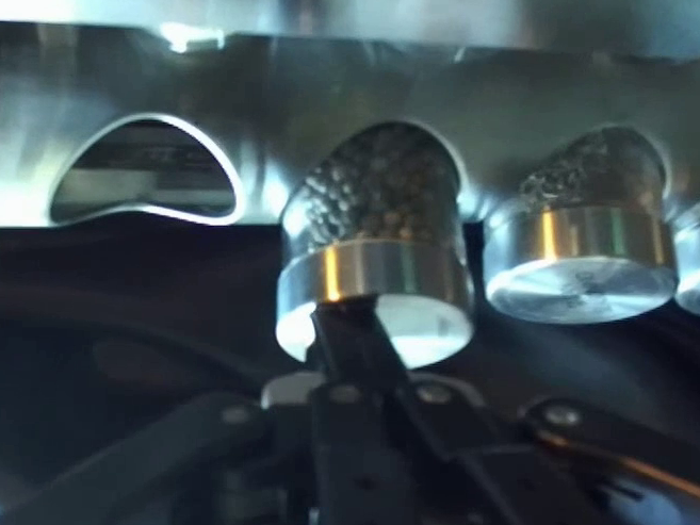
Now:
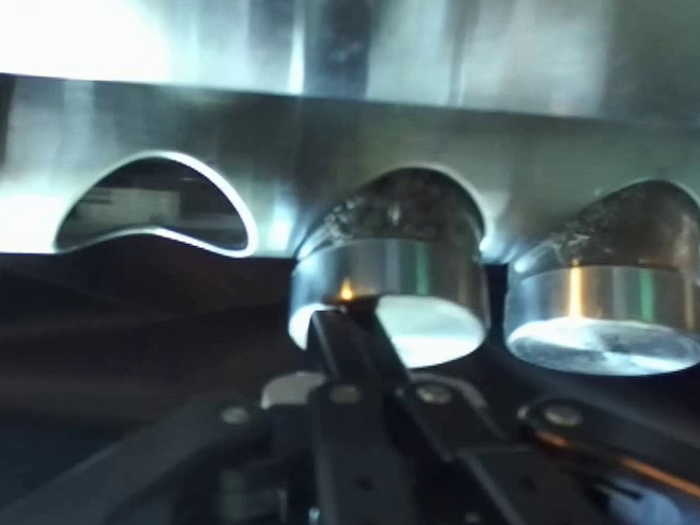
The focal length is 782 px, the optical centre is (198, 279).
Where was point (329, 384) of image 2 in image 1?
on the gripper
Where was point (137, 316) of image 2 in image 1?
[111, 233]
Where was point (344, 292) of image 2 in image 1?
moved
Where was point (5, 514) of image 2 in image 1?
on the gripper
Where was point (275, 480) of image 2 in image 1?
on the gripper
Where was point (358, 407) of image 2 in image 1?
on the gripper
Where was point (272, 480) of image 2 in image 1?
on the gripper
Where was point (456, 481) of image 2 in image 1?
on the gripper
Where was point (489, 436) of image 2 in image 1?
on the gripper
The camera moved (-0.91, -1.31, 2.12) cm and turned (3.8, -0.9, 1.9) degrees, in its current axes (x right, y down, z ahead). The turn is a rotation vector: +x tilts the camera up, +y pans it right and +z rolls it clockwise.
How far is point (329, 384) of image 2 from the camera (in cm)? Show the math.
Same point in image 1: it moves with the camera, so can't triangulate
Depth ≈ 12.9 cm
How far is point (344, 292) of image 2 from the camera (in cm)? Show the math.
Same point in image 1: it moved, so can't triangulate
Depth ≈ 16.2 cm
